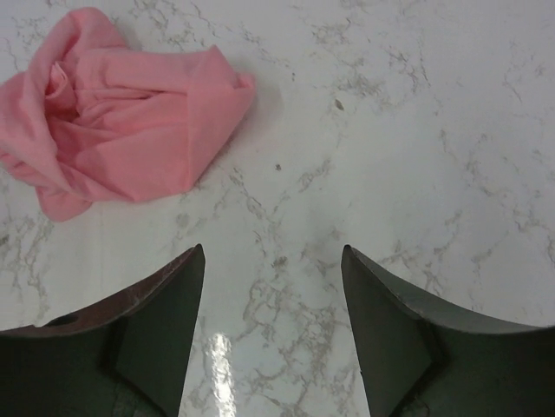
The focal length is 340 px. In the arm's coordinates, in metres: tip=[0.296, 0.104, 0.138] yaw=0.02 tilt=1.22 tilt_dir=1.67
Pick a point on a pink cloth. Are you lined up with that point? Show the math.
Pink cloth: at (105, 121)
Going straight down, the gripper lands at: (305, 289)
Offset right in the image: about -0.171 m
Offset up in the image: about 0.148 m
Image right, in the arm's axes = (cos(yaw), sin(yaw)) = (cos(0.02), sin(0.02)) = (1.000, 0.020)
Image up, in the arm's axes = (-sin(yaw), cos(yaw)) = (-0.020, 1.000)
Move = offset right * image right + offset up * image up = -0.171 * (1.000, 0.020) + 0.148 * (-0.020, 1.000) = (-0.174, 0.145) m
Goal = tip + move = (0.296, 0.104) + (-0.174, 0.145) = (0.122, 0.249) m
Length of the move = sqrt((-0.174)^2 + 0.145^2) = 0.226 m
Lined up (within 0.02 m)? 0.226 >= 0.02, so no
